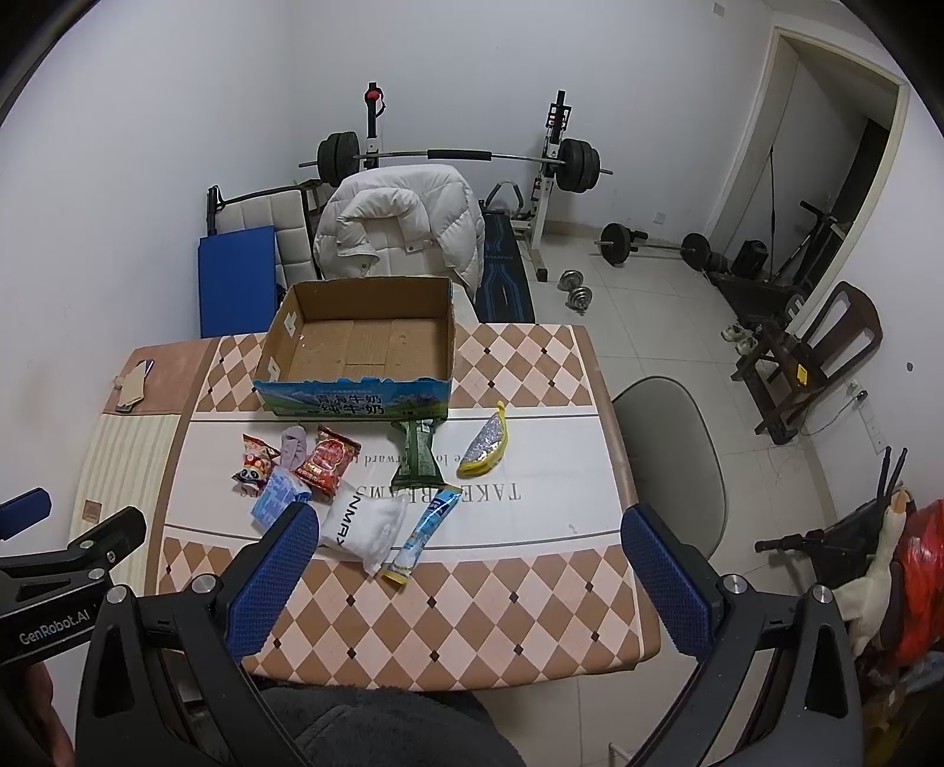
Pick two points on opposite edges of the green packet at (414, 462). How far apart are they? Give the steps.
Actual span ≈ 10.4 cm
Edges: (411, 421), (417, 487)
Span in pixels = sqrt((417 - 411)^2 + (487 - 421)^2) = 66 px
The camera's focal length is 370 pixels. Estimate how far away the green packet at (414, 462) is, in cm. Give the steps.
Distance from the camera = focal length * actual span / span in pixels = 370 * 10.4 / 66 = 58.3 cm
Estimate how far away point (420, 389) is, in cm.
55.4
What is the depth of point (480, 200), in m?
2.09
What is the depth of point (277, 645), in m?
0.39
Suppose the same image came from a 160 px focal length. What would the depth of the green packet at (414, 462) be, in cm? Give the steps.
Distance from the camera = focal length * actual span / span in pixels = 160 * 10.4 / 66 = 25.2 cm
